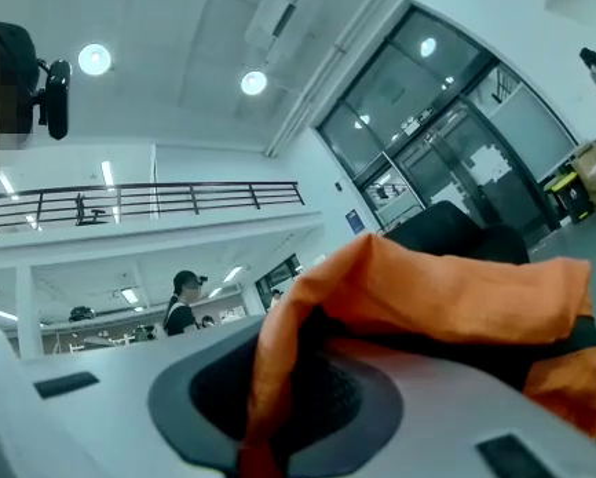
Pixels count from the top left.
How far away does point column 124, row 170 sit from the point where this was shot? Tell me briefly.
The camera is 4.48 meters from point column 124, row 170.
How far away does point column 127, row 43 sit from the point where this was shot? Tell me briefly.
The camera is 2.28 meters from point column 127, row 43.
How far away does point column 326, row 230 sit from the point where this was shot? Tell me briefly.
The camera is 4.99 meters from point column 326, row 230.
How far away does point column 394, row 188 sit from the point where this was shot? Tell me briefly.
The camera is 3.95 meters from point column 394, row 188.
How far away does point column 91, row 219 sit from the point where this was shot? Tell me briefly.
The camera is 2.60 meters from point column 91, row 219.
